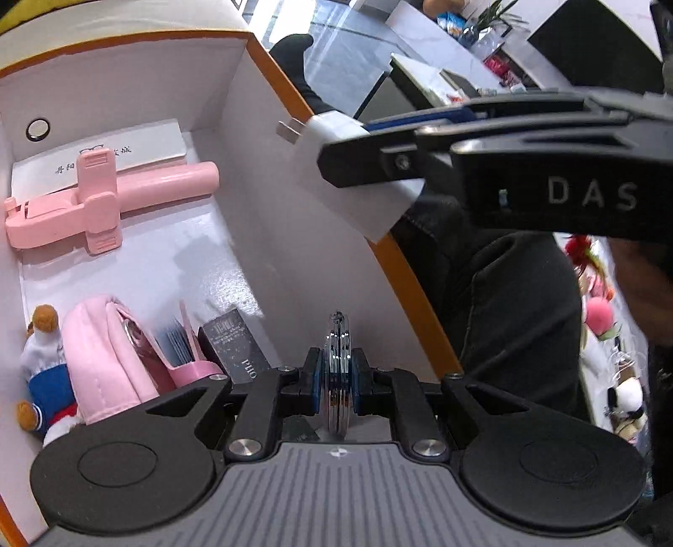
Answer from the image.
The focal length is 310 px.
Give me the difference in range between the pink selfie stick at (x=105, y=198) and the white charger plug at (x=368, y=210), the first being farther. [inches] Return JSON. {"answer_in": 1.0}
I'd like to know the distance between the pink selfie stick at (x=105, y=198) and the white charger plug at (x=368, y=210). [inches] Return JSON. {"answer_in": 6.5}
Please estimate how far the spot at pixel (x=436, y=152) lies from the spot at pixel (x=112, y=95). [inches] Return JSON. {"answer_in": 8.8}
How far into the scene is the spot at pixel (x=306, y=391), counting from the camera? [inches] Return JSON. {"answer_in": 3.7}
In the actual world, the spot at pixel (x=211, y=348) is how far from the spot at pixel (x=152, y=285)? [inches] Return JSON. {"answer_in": 2.6}
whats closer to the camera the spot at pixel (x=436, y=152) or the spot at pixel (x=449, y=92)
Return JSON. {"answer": "spot at pixel (x=436, y=152)"}
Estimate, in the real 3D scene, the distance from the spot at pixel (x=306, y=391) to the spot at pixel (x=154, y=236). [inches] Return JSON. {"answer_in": 6.7}
